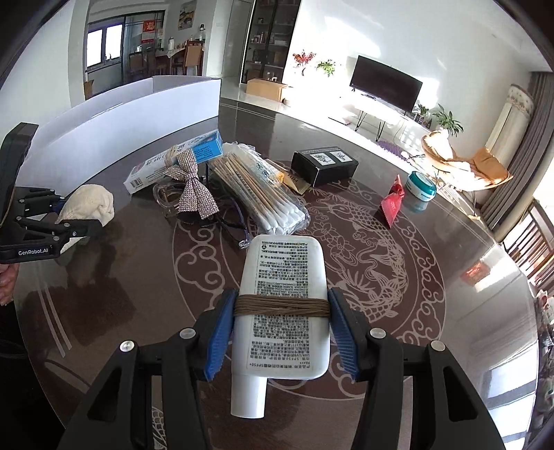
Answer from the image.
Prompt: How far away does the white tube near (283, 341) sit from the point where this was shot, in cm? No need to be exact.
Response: 9

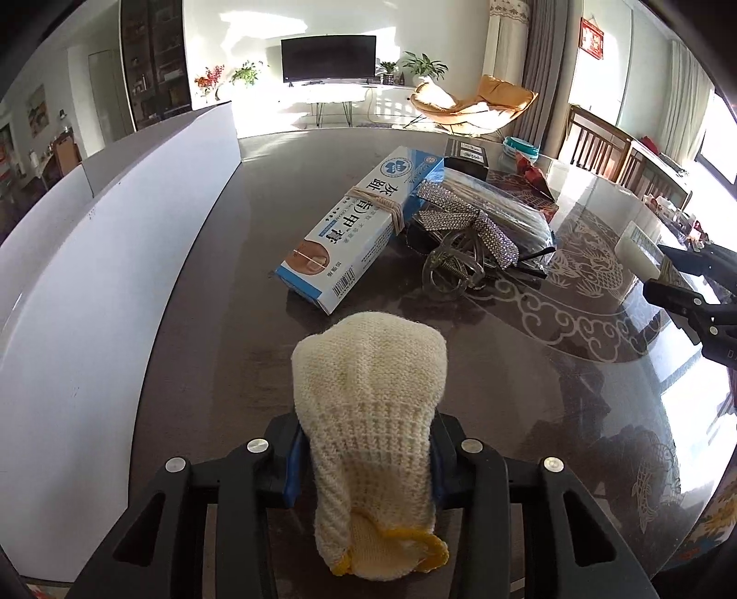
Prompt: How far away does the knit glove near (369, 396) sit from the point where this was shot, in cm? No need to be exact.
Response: 9

